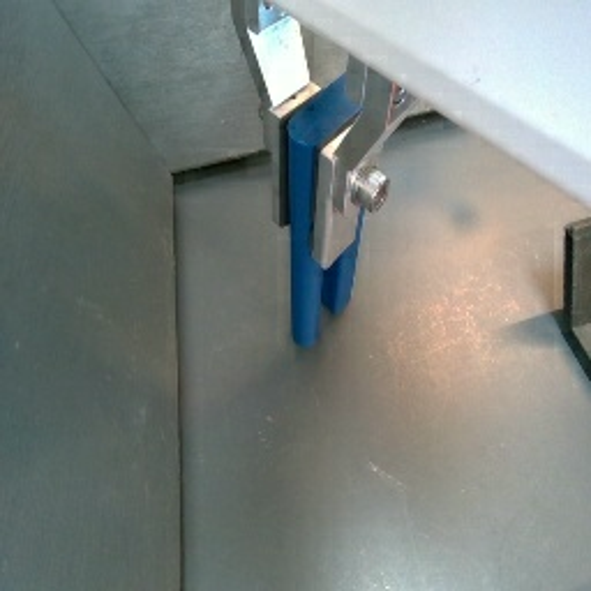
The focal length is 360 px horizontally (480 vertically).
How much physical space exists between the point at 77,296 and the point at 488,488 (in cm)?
19.5

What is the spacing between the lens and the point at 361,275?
0.712ft

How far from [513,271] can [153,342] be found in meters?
0.206

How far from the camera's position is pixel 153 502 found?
14.7 centimetres

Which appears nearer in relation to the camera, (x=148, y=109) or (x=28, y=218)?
(x=28, y=218)

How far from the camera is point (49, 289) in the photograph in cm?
15.1

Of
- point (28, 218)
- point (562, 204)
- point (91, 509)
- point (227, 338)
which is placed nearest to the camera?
point (91, 509)

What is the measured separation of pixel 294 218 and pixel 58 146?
13.3 centimetres

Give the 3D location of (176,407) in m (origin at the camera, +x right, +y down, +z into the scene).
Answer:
(-0.054, 0.040, 0.175)

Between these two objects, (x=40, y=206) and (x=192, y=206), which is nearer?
(x=40, y=206)

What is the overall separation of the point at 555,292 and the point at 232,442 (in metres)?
0.192

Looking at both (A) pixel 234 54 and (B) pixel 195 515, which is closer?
(B) pixel 195 515

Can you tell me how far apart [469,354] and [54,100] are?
0.247m

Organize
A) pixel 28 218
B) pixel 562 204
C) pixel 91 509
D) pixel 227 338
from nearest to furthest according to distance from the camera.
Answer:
pixel 91 509
pixel 28 218
pixel 227 338
pixel 562 204

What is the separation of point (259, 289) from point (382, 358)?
0.076 m

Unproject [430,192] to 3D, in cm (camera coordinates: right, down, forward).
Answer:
(9.7, -5.4, 24.6)

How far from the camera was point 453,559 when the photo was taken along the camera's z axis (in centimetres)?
15.0

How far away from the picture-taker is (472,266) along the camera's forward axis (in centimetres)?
21.7

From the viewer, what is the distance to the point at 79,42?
0.233m

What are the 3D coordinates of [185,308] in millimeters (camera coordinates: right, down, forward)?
(-60, 4, 212)

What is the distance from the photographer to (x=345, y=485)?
0.540 feet

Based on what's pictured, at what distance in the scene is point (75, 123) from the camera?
7.90 inches

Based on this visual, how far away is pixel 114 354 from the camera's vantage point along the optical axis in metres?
0.161
